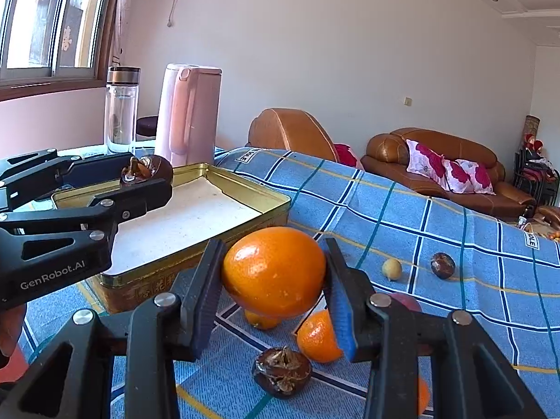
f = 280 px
The estimated width of the large orange at (272, 272) is 0.036 metres.
Of the dark fruit at (280, 371) and the large orange at (272, 272), nearest the camera position is the large orange.
The distance from the camera to the small orange at (316, 336) comes out to 0.189 metres.
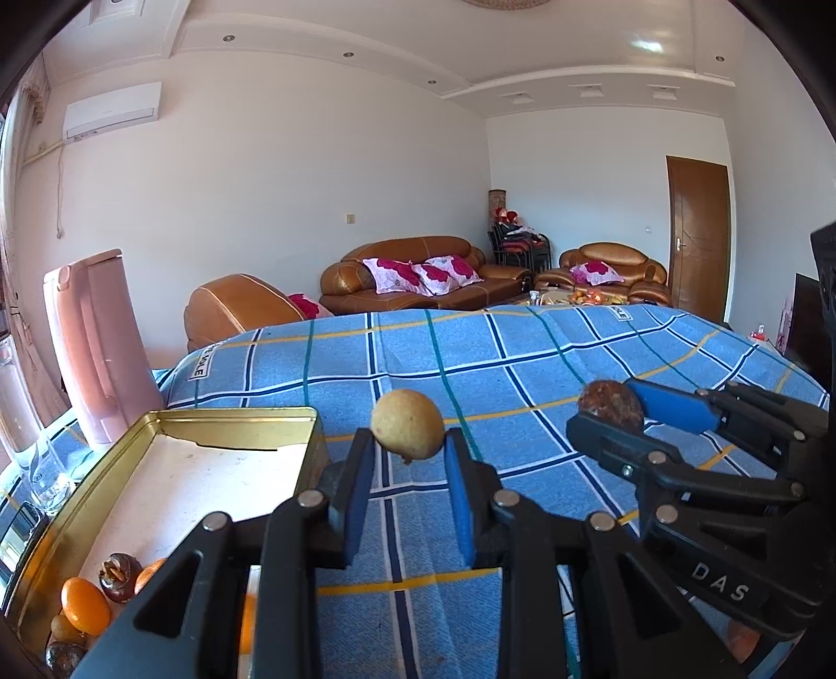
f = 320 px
The estimated width of the small tan round fruit at (407, 425) is 0.029 metres.
Of the gold tin tray at (239, 423) and the small tan round fruit at (407, 425), nearest the camera position is the small tan round fruit.
The distance from the camera to the dark brown fruit at (607, 399) comes out to 0.122 metres.
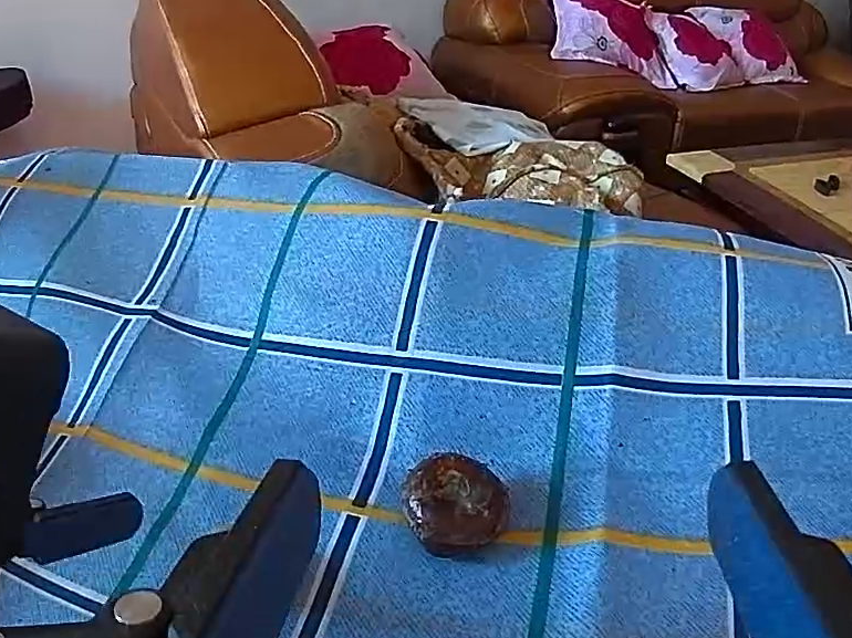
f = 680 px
The estimated width of the dark brown fruit at (456, 506) is 0.039 metres.
The distance from the camera to the dark brown fruit at (456, 506) comes out to 0.243 metres.
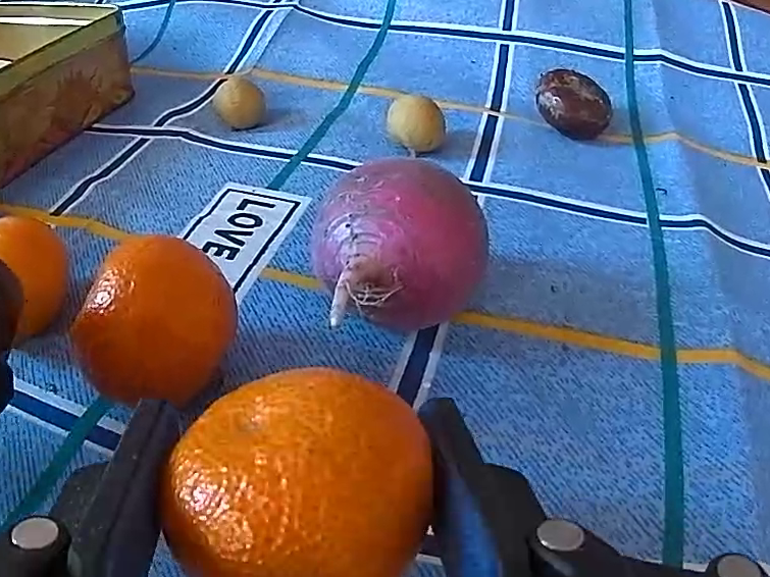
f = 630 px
The estimated width of the reddish-purple fruit at (400, 237) is 0.049 metres.
The distance from the camera to the large orange at (38, 255) comes out to 0.184 metres.
